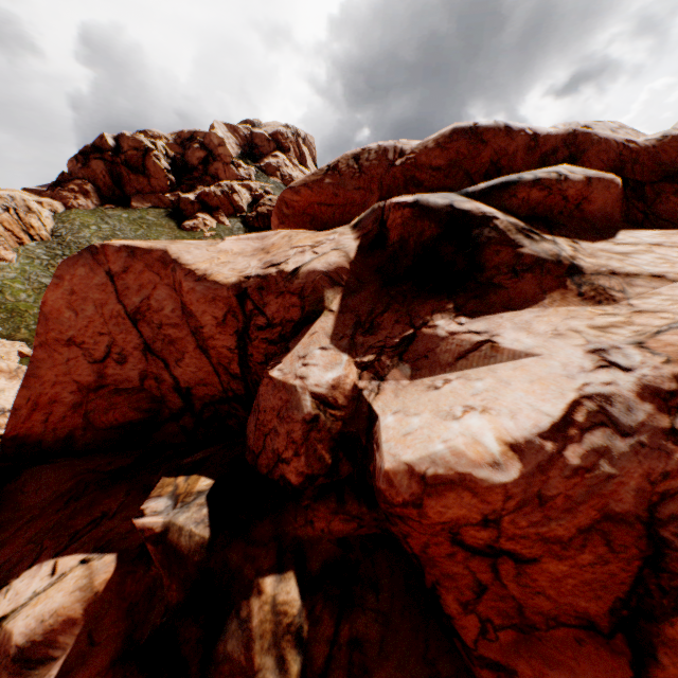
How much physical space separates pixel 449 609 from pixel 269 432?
282 inches

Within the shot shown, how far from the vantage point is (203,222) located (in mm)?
57750

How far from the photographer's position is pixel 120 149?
5888 cm

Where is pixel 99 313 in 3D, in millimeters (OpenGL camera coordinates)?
(-13095, 1416, -18500)

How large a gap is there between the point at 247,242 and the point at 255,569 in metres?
16.3

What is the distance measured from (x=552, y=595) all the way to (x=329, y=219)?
71.9ft

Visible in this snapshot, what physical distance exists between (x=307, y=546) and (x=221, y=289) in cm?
1150

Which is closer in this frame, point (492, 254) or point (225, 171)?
point (492, 254)

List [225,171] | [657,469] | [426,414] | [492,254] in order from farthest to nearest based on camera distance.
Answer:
[225,171]
[492,254]
[426,414]
[657,469]

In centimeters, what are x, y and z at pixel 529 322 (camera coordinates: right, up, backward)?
(629, 54, -1122)

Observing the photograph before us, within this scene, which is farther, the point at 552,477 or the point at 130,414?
the point at 130,414

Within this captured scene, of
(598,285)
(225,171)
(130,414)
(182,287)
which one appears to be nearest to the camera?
(598,285)

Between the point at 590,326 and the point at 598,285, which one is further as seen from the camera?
the point at 598,285

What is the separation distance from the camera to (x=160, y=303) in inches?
717

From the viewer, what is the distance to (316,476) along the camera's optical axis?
1066cm

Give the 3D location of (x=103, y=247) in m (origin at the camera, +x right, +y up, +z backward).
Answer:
(-13.13, 5.11, -18.89)

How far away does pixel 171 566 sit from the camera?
9883mm

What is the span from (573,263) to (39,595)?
21.5m

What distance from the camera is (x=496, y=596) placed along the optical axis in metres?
7.89

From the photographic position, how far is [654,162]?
16922mm

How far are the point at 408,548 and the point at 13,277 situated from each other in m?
47.9

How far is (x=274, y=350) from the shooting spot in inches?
606

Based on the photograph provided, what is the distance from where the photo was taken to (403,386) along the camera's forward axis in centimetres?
1167
